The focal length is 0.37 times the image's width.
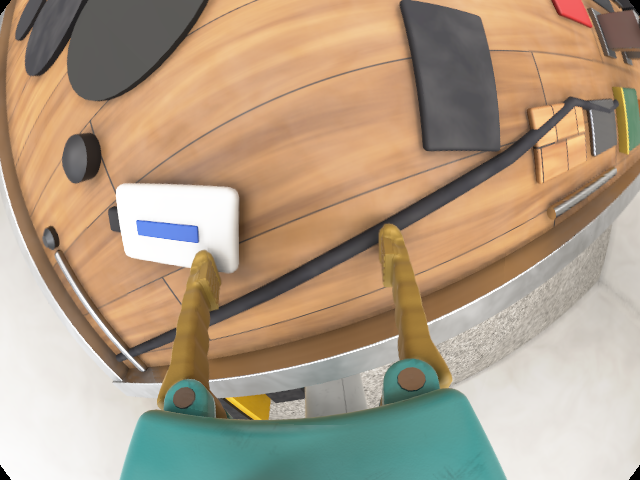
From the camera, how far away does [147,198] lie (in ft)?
0.487

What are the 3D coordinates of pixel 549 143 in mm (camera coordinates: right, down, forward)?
(236, -99, 145)

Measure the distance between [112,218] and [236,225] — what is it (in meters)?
0.130

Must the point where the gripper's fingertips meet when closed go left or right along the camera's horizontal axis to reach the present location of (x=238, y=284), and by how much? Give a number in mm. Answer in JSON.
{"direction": "left", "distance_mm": 56}

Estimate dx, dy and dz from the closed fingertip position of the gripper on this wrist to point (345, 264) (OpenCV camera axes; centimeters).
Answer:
(3.9, 0.9, 2.2)

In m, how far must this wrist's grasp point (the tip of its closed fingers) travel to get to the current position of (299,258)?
0.018

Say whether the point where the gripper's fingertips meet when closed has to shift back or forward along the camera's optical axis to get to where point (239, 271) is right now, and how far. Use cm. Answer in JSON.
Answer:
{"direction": "forward", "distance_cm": 2.1}

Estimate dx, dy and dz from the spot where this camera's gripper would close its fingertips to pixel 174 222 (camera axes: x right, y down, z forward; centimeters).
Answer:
(-9.4, -2.5, -1.8)

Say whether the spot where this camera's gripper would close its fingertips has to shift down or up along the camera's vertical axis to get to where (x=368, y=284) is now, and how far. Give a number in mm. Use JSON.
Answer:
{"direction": "down", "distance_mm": 28}

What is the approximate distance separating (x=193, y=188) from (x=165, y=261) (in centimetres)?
7.1

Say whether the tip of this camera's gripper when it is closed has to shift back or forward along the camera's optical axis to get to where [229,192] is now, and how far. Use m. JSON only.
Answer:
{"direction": "back", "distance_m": 0.021}

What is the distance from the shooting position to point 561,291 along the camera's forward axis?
134.0 cm

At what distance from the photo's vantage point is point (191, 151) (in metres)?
0.154

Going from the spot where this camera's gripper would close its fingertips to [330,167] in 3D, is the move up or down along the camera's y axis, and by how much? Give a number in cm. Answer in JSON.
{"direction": "up", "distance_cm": 6.4}

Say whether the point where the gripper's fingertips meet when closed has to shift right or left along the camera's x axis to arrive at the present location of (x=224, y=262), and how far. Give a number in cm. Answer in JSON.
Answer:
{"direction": "left", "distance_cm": 5.6}

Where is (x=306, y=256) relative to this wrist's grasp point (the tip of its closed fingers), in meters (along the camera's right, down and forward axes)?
(0.007, 0.002, 0.017)

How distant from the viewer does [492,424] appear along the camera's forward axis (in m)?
1.133

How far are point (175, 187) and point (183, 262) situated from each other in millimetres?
61

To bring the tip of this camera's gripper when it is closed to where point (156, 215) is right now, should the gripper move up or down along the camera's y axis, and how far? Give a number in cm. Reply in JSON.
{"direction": "up", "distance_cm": 3.1}

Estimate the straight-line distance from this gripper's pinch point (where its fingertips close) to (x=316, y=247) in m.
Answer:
0.022
